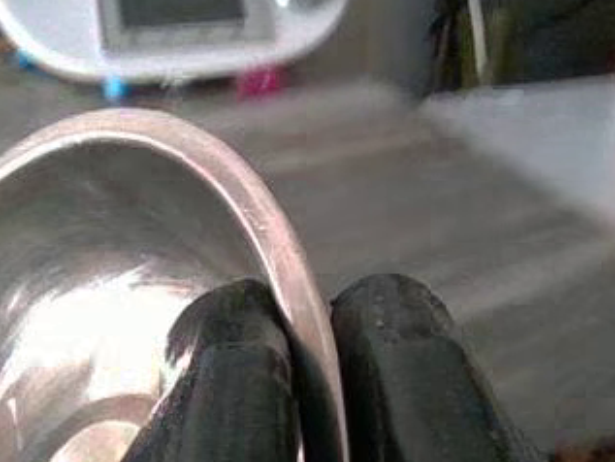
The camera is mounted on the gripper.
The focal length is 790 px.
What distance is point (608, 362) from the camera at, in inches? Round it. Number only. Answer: 11
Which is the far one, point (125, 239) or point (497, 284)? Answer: point (497, 284)
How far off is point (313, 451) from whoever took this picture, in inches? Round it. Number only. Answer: 3
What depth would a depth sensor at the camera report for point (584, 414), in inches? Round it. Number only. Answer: 10
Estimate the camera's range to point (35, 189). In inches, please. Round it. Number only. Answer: 6
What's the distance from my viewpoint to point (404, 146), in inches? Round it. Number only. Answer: 19
